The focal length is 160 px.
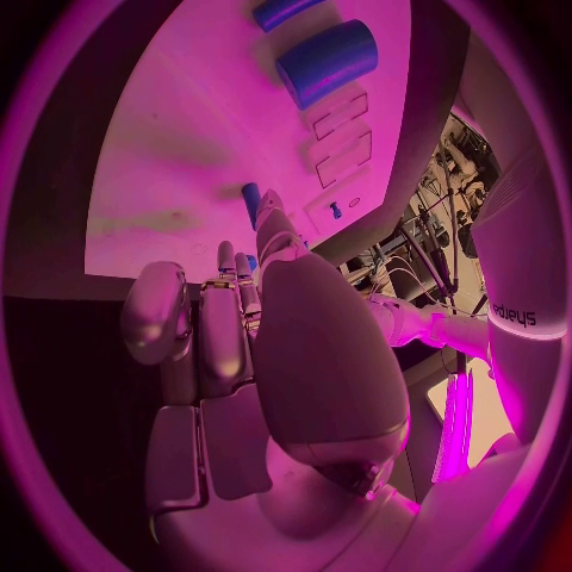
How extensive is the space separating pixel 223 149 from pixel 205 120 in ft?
0.085

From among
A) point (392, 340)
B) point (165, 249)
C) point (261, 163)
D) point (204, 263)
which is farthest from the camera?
point (392, 340)

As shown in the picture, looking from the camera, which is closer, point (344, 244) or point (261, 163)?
point (261, 163)

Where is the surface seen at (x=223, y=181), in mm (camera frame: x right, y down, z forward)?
(-54, -77, 132)

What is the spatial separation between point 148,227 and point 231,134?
0.363 ft

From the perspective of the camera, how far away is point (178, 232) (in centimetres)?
15.6

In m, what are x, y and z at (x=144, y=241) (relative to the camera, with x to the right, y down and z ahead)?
(-0.151, -0.039, 0.136)

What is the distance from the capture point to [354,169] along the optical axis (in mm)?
182

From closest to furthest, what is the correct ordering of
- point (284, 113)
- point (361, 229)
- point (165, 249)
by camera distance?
point (284, 113) < point (165, 249) < point (361, 229)

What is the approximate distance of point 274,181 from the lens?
6.22 inches

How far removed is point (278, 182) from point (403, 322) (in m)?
0.383

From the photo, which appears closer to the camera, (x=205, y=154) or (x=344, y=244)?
(x=205, y=154)

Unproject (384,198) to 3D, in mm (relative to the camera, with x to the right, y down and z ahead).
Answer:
(229, -155, 295)

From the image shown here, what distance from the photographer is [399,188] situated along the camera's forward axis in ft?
0.911

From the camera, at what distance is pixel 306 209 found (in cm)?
22.3

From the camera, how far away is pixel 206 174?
0.385ft

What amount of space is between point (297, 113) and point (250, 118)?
3.8 cm

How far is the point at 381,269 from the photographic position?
4.338 feet

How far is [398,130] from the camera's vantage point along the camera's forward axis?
136 mm

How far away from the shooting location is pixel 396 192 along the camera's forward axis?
28.9 cm

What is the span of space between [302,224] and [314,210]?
0.096 feet

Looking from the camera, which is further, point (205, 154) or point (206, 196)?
point (206, 196)

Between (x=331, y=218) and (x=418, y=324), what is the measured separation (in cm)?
34.2
